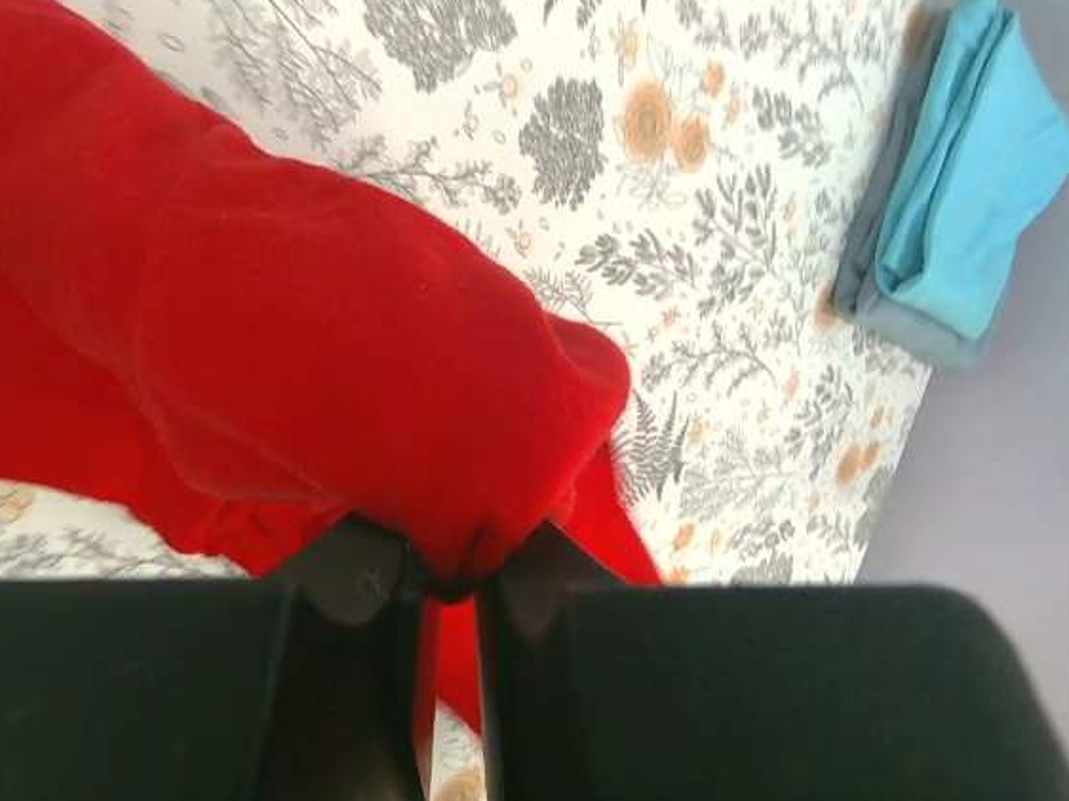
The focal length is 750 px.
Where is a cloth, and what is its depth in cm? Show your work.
Location: (995, 147)
Edge pixels: (937, 320), (1027, 49)
Span in the image = √((1027 − 937)² + (320 − 49)²) = 286 px
Physical span ≈ 20.1 cm
Distance = focal length × physical span / span in the image = 750 × 20.1 / 286 = 52.7 cm
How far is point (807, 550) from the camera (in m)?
0.66
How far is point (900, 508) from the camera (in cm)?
75.8
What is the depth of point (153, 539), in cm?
29.2
